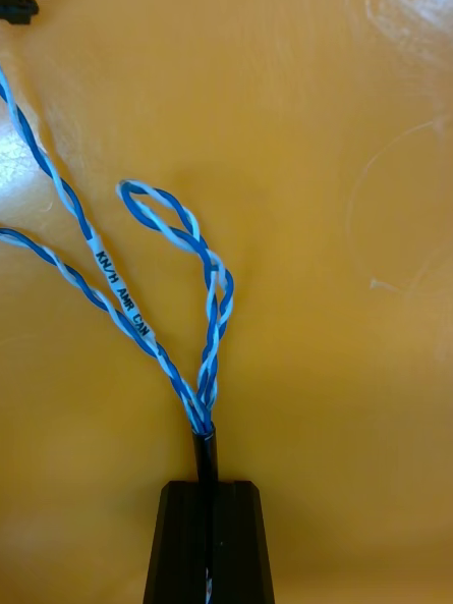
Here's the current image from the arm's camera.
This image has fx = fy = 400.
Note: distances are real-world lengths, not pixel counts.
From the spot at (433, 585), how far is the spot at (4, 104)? 154 mm
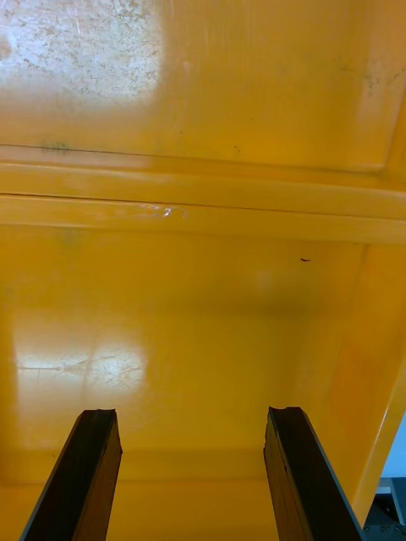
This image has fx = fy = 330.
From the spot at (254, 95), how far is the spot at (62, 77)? 121 mm
